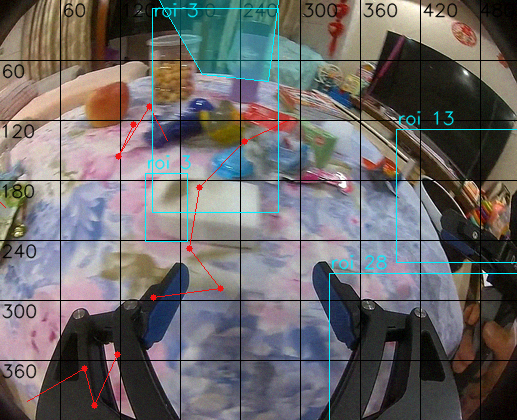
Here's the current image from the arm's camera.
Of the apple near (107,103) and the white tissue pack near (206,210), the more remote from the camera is the apple.
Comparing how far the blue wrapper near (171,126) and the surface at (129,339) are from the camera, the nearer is the surface at (129,339).
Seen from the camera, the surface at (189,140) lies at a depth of 9.6 inches.
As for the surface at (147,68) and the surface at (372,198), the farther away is the surface at (147,68).
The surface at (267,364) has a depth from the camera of 4.0 inches.
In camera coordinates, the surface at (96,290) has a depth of 4.3 inches.
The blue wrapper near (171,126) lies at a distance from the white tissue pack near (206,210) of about 5.1 inches.
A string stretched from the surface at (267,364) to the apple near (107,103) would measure 15.2 inches.
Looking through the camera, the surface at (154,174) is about 7.8 inches away.
